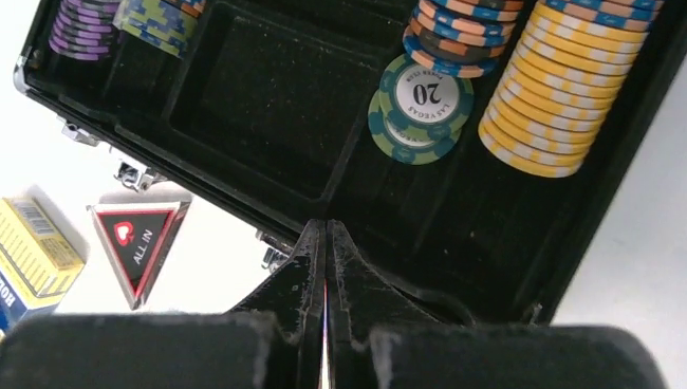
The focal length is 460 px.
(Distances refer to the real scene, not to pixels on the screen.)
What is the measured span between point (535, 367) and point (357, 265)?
0.235ft

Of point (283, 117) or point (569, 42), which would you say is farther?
point (283, 117)

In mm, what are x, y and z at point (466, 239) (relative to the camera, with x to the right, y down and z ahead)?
(49, 18, 185)

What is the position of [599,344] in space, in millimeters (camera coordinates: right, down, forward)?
(18, 11, 34)

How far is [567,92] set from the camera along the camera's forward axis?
0.518ft

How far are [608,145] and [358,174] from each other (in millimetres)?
96

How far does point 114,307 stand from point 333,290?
0.23 metres

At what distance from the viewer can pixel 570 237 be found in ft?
0.54

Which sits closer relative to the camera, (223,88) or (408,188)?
(408,188)

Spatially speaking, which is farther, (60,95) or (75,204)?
(75,204)

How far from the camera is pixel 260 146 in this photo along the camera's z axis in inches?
9.17

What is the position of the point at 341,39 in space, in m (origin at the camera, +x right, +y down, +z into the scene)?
(-0.001, -0.072, 0.208)

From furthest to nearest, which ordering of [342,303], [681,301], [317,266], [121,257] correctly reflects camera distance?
[121,257], [681,301], [317,266], [342,303]

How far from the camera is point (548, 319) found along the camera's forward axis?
0.531 feet

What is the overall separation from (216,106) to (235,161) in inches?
1.62

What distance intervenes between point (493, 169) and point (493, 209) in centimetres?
1.6

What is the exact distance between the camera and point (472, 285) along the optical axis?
18.1cm

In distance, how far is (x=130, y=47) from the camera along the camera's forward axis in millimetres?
242

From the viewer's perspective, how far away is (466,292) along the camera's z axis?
178 millimetres

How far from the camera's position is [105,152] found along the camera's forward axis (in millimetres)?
277

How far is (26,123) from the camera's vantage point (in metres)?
0.30

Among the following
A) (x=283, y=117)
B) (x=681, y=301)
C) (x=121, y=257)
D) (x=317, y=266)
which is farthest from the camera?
(x=121, y=257)

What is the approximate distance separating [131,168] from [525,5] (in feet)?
0.64
